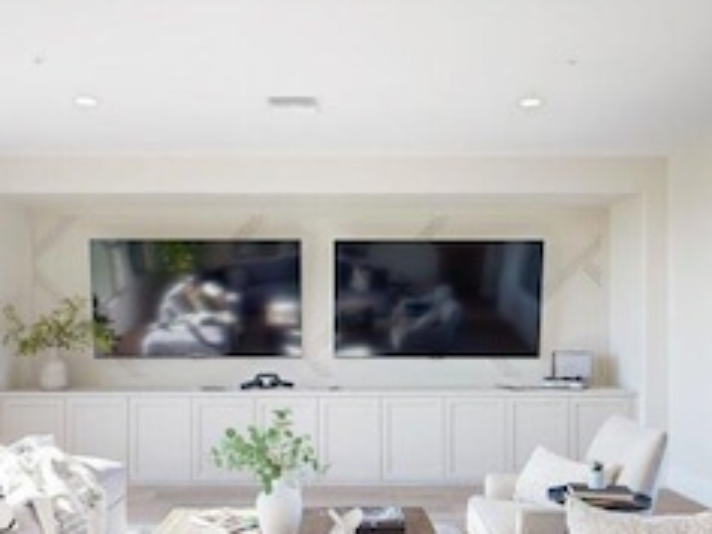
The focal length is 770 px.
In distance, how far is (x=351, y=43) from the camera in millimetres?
3433

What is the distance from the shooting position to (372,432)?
5.58 m

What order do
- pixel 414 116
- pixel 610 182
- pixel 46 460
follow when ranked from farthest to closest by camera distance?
pixel 610 182 → pixel 414 116 → pixel 46 460

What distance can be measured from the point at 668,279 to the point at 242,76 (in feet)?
11.2

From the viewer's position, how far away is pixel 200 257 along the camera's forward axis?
6012 millimetres

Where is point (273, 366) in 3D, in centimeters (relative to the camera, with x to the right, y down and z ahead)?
(-67, 80, 607)

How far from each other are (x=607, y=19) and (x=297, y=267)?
3355 millimetres

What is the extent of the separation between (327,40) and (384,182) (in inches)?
86.7

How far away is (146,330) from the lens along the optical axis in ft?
19.6

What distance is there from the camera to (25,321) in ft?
19.7

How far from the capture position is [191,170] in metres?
5.51

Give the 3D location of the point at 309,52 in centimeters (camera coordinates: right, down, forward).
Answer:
(-22, -95, 353)

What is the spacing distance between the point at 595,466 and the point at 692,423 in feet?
7.70

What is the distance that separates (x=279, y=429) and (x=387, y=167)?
10.2 ft

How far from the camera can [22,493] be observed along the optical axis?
3104mm

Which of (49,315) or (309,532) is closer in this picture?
(309,532)

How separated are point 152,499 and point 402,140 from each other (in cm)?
298

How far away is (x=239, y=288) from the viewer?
6010mm

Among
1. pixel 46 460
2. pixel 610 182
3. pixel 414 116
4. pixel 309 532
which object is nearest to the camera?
pixel 309 532

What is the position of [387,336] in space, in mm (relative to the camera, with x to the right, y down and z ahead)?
(241, 559, 6046)

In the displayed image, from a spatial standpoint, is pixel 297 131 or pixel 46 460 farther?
pixel 297 131

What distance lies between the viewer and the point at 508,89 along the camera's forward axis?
4.10 m

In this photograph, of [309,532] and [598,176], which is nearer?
[309,532]
